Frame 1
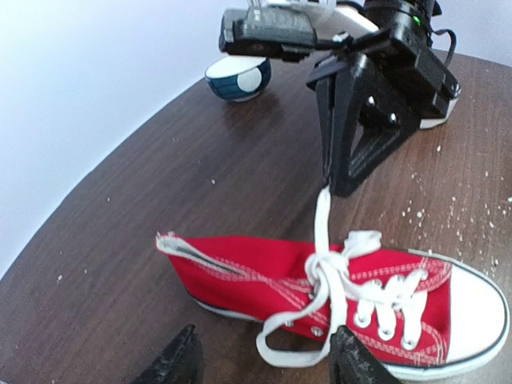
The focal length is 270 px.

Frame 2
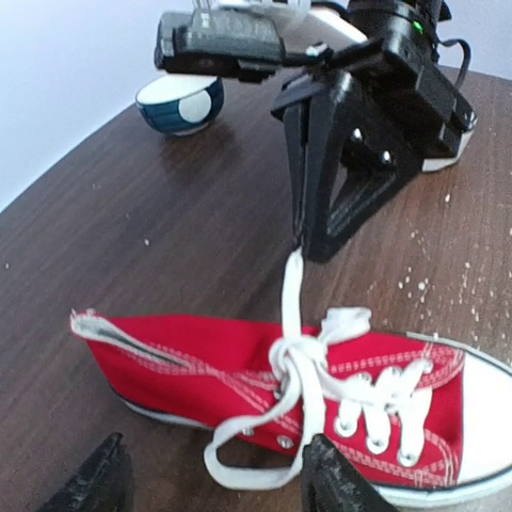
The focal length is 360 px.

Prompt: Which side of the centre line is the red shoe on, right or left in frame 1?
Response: right

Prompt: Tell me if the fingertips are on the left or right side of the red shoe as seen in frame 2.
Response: left

